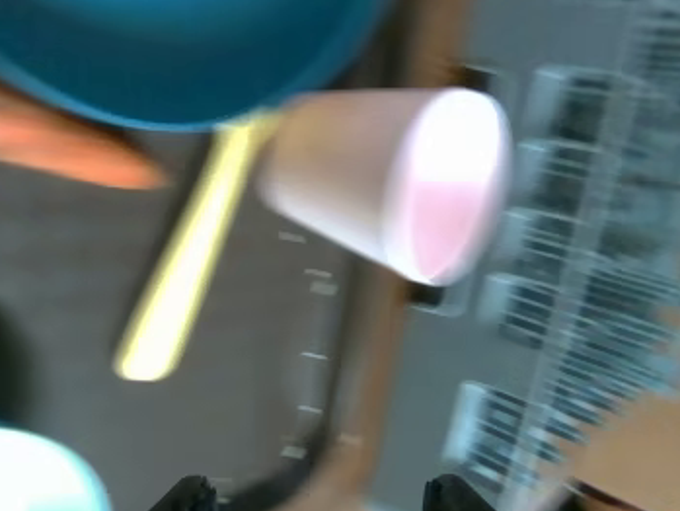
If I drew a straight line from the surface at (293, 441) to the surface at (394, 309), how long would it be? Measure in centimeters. Just about 10.9 centimeters.
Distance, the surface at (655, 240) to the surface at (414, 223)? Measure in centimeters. roughly 59.7 centimeters
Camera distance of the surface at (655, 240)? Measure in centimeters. 76.1 centimeters.
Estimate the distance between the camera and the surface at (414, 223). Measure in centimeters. Close to 27.0 centimeters.
